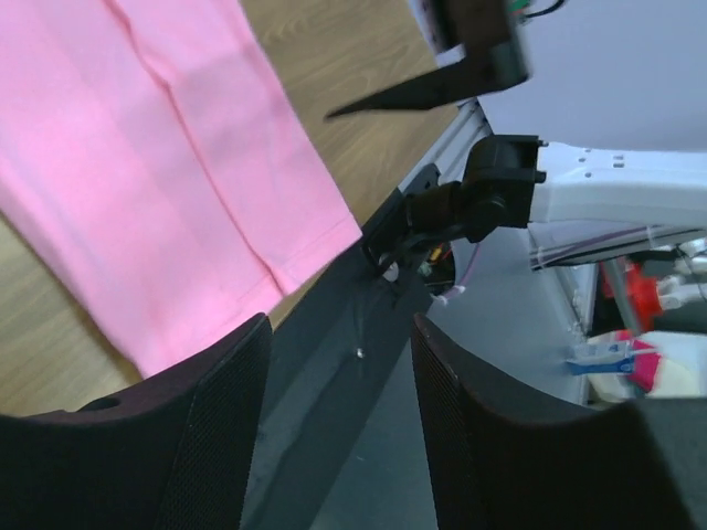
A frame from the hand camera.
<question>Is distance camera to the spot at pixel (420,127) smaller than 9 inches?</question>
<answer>no</answer>
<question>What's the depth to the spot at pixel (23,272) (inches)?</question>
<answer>That's 8.9 inches.</answer>
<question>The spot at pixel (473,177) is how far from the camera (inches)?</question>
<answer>Somewhere near 15.6 inches.</answer>
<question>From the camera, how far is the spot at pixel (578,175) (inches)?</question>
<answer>It's 14.5 inches away.</answer>
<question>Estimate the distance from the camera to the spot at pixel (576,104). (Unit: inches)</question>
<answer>23.7 inches, roughly.</answer>
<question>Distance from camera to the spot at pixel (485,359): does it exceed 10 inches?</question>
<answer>yes</answer>
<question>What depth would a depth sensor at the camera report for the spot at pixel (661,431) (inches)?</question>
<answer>It's about 1.3 inches away.</answer>
